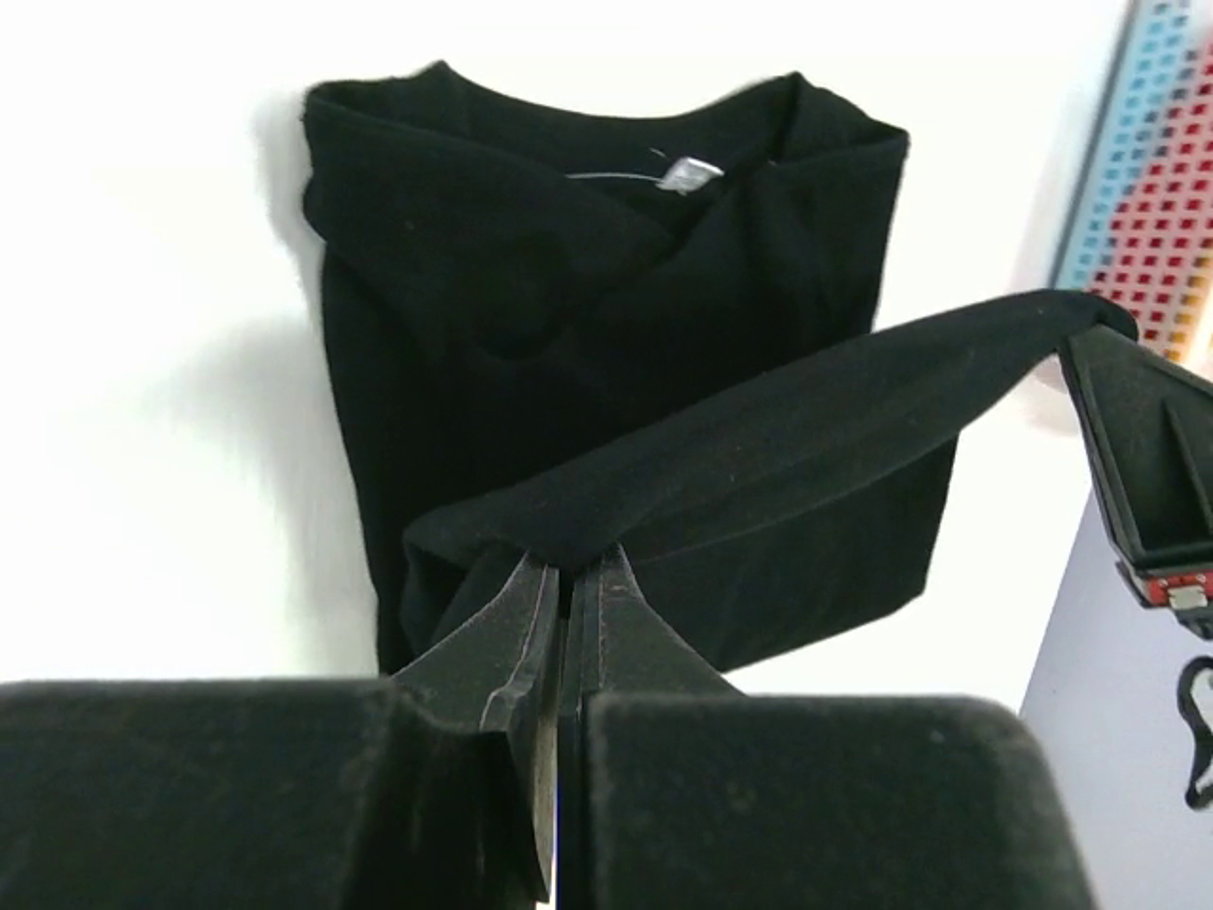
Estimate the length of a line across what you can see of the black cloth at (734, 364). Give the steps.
Actual size ~ 23.3 cm
Endpoints: (331, 369), (1038, 361)
Size in pixels = sqrt((1038 - 331)**2 + (369 - 361)**2) = 707 px
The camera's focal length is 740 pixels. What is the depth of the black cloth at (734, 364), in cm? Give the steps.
Depth = focal length * actual size / size in pixels = 740 * 23.3 / 707 = 24.4 cm
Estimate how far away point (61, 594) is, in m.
0.202
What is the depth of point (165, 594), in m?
0.219
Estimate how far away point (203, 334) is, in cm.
20.5
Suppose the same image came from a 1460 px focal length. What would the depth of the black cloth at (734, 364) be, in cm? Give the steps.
Depth = focal length * actual size / size in pixels = 1460 * 23.3 / 707 = 48.1 cm
